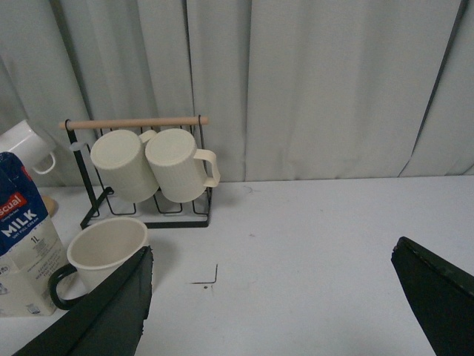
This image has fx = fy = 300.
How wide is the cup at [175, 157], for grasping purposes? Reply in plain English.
That'd be about 9.1 cm.
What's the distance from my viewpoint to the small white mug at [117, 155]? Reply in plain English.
Approximately 42.8 cm.
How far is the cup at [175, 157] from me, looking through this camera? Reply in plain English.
Roughly 42.5 cm.
